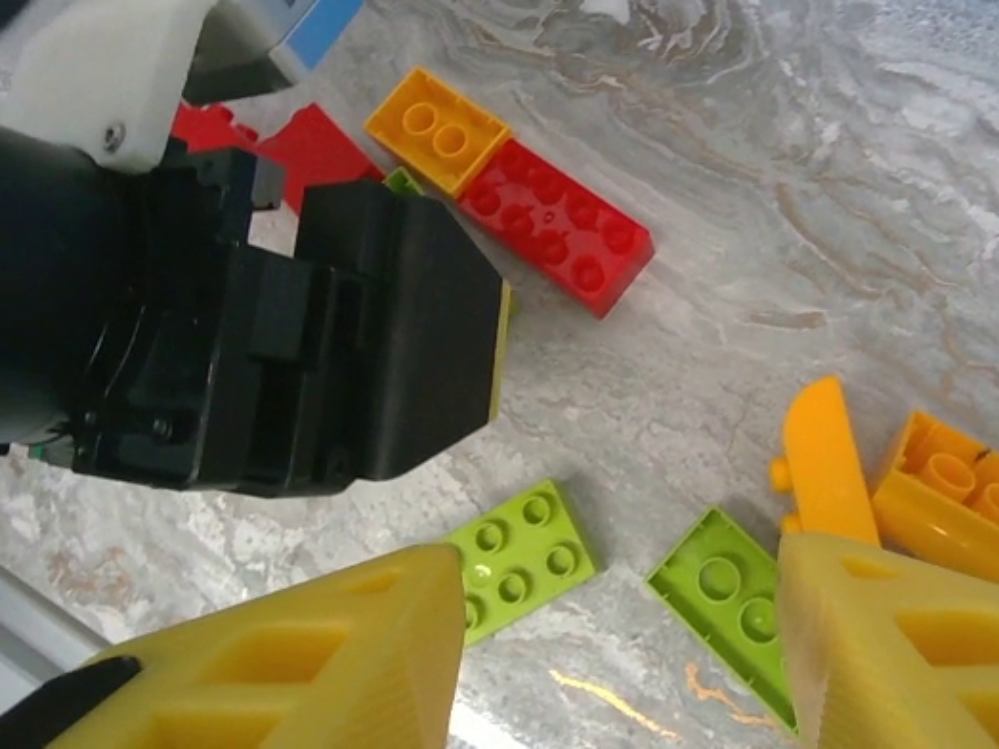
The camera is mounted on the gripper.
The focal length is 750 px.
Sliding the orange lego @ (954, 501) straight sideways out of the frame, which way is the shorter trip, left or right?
right
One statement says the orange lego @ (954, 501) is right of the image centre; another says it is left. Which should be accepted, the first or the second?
the first
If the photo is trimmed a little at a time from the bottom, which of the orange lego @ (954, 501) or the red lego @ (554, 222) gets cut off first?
the orange lego
